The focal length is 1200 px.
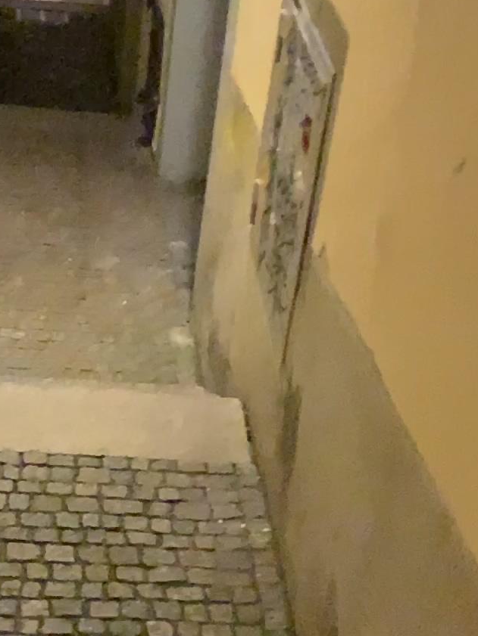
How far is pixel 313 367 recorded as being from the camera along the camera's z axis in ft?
8.21

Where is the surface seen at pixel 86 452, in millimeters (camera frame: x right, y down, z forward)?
(-394, 350, 3082)

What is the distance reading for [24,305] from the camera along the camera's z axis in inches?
191

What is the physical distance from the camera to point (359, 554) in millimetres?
2045

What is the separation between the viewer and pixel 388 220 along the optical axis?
202 cm

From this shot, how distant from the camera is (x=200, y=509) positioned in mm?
2905

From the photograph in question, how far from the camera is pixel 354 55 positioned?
2322mm

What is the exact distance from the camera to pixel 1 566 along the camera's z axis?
261cm

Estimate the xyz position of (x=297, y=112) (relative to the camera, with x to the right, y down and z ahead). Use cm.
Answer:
(13, -48, 287)

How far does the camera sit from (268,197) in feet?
10.7

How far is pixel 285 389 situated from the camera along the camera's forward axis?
280 cm
